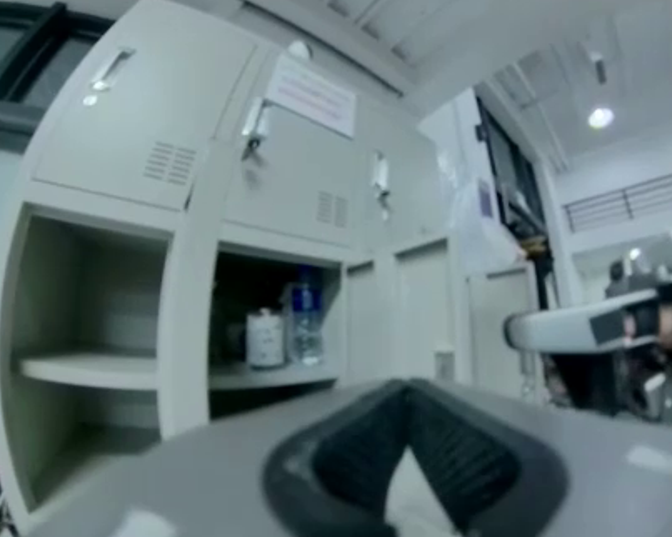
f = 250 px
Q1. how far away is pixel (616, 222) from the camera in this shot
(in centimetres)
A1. 331.7

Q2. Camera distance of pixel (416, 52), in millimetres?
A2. 1247

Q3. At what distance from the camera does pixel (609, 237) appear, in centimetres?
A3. 346.5

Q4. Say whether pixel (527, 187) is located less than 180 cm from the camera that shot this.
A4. no

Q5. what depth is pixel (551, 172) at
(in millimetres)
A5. 4477

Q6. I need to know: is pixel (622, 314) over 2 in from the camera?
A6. yes

